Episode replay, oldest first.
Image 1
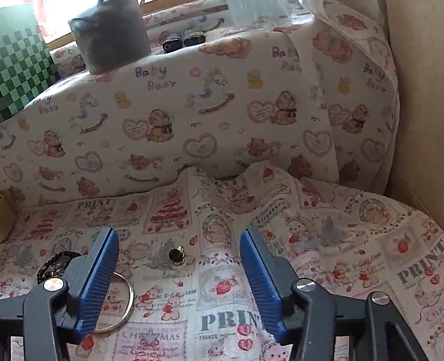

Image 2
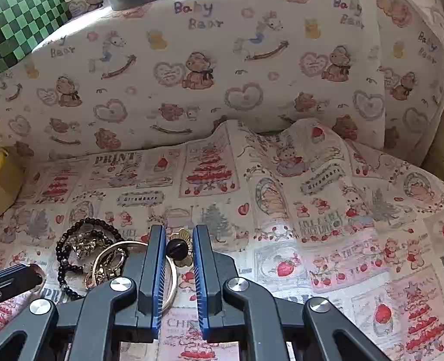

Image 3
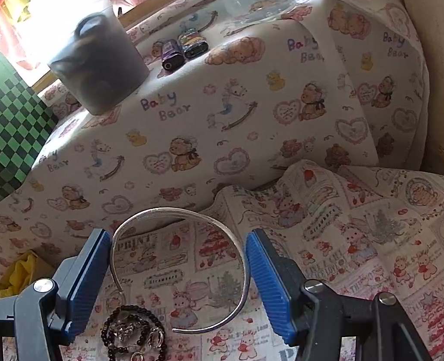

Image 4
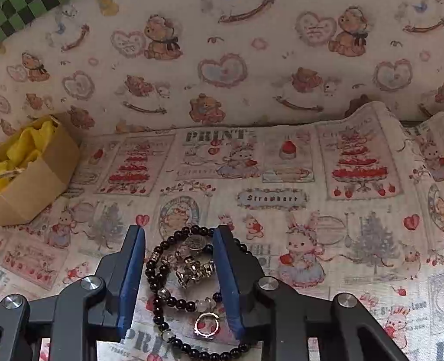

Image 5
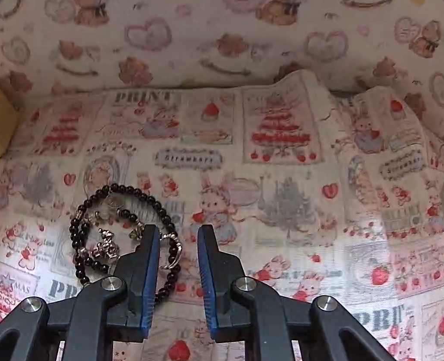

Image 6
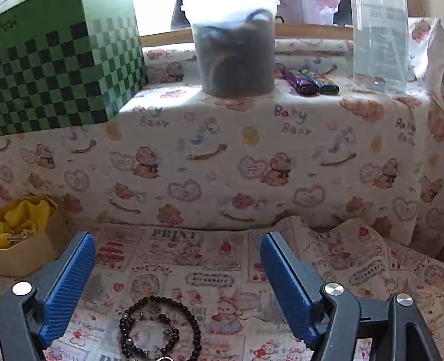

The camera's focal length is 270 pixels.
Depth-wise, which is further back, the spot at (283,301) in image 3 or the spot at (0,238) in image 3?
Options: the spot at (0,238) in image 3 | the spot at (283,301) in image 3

the spot at (0,238) in image 3

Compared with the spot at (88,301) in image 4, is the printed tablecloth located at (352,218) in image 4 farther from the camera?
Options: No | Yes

Yes

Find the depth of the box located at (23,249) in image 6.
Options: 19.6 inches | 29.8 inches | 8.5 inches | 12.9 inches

8.5 inches

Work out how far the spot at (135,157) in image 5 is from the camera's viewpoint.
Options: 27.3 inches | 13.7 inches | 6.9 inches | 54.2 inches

6.9 inches

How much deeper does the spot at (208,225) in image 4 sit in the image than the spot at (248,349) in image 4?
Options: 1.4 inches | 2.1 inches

2.1 inches

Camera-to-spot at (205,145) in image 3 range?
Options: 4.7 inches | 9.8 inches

9.8 inches

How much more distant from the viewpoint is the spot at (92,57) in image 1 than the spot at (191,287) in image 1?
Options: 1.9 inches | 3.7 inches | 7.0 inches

1.9 inches

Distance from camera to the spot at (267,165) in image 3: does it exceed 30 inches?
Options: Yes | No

No

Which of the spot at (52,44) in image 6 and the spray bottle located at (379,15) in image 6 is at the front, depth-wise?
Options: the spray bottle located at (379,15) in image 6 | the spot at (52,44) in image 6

the spot at (52,44) in image 6

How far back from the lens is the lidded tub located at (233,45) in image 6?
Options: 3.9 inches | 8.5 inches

8.5 inches

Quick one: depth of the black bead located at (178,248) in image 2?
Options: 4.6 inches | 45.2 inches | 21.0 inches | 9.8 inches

4.6 inches

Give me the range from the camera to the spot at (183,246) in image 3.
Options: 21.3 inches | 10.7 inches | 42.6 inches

10.7 inches

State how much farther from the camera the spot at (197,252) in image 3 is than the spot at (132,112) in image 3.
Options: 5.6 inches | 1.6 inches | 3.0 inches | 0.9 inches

1.6 inches

